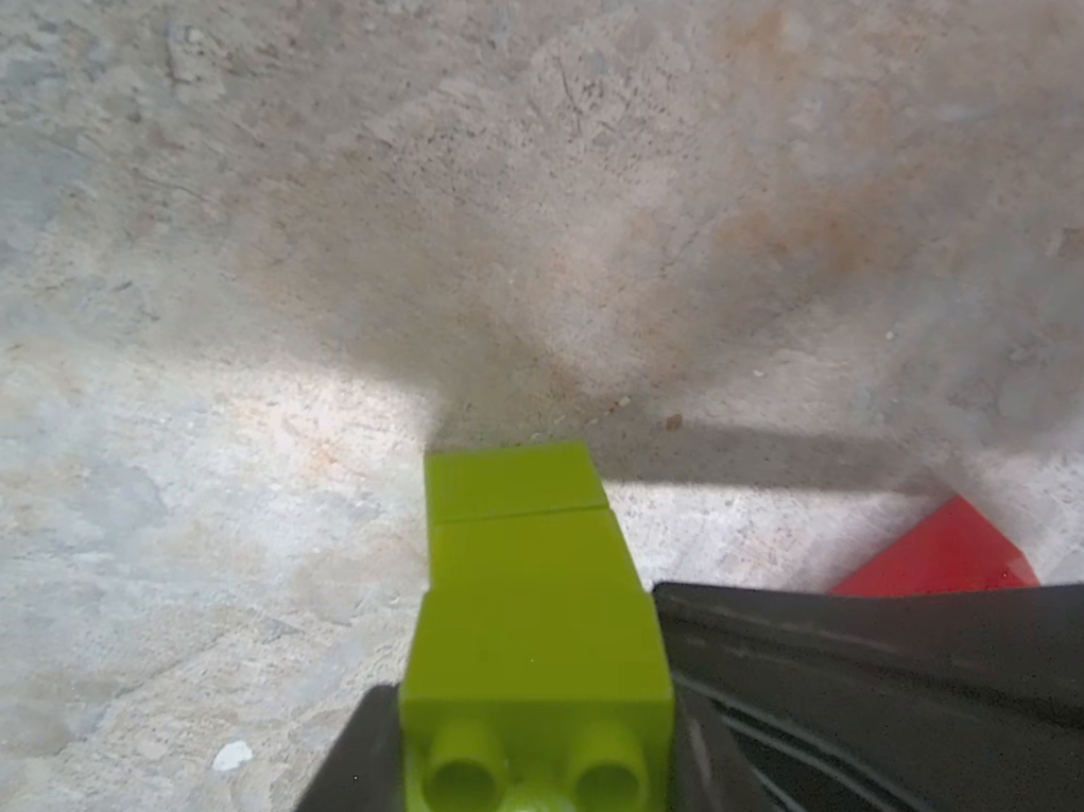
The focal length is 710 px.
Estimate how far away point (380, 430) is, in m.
0.128
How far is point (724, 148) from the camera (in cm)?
11.9
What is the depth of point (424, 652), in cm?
8.8
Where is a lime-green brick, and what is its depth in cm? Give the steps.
Pixel: (534, 702)
Edge pixels: (405, 680), (669, 680)
Size in pixels = 669 - 405 = 264 px
Real size ~ 3.1 cm
Distance = focal length * real size / size in pixels = 710 * 3.1 / 264 = 8.3 cm
